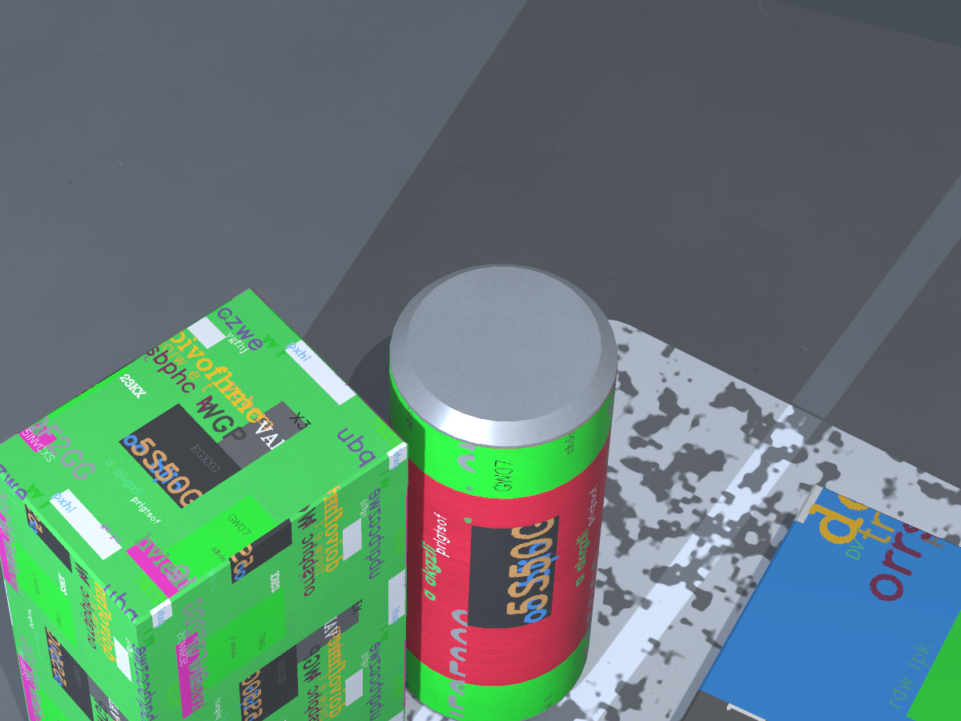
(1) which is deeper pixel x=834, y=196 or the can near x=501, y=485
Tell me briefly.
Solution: I'd go with pixel x=834, y=196.
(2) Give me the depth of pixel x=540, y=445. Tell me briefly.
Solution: Its depth is about 707 mm.
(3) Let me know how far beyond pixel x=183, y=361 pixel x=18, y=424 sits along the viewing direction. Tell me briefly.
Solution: It's 148 mm farther away.
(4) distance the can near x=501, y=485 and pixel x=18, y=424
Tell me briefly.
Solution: About 199 mm.
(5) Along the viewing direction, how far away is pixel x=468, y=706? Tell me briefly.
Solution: Maybe 799 mm.
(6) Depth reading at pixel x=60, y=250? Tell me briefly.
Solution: 903 mm from the camera.
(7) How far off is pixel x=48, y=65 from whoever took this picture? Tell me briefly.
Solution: Depth: 946 mm.
